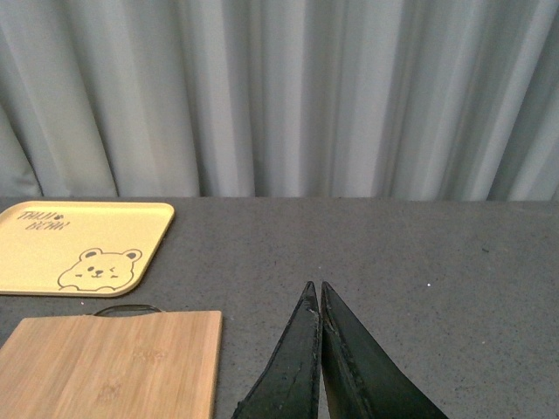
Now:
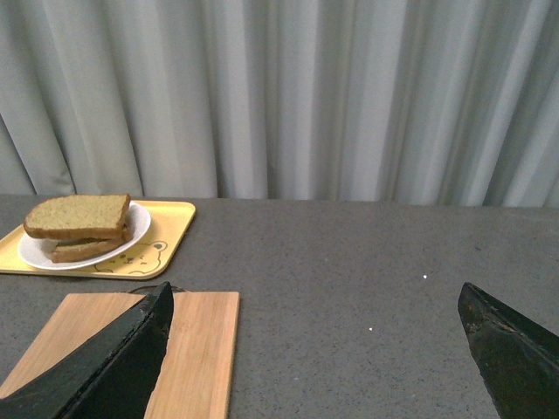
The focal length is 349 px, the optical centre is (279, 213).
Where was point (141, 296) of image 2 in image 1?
[109, 319]
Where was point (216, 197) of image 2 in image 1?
[197, 196]
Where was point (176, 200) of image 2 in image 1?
[153, 200]
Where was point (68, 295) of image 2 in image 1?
[23, 320]
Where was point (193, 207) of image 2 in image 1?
[171, 208]
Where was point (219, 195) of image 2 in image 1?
[201, 194]
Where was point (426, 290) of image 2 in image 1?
[432, 301]
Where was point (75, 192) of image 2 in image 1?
[41, 193]
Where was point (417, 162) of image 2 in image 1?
[417, 155]
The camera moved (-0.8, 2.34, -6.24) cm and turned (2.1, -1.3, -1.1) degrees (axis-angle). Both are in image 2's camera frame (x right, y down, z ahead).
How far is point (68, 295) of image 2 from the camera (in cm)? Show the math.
Match in image 1: (23, 320)
Lens distortion: small
With the camera's turn undone = (23, 320) rotated by (-2.1, 1.3, 1.1) degrees = (30, 327)
Disparity in x = 30 − 68 = -38 px
Pixels from centre = 30 − 279 = -249 px
Depth = (focal length × move right − pixels from centre × move ahead) / disparity = (349 × (-0.8) − (-249) × (-6.24)) / (-38) = (-279.2 − 1553.76) / (-38) = -1832.96 / (-38) = 48.2 cm
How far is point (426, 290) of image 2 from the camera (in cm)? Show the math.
Match in image 1: (432, 301)
Lens distortion: small
With the camera's turn undone = (432, 301) rotated by (-2.1, 1.3, 1.1) degrees = (441, 319)
Disparity in y = 319 − 290 = 29 px
Pixels from centre = 319 − 213 = 106 px
Depth = (focal length × move down − pixels from centre × move ahead) / disparity = (349 × 2.34 − 106 × (-6.24)) / 29 = (816.66 − (-661.44)) / 29 = 1478.1 / 29 = 51.0 cm
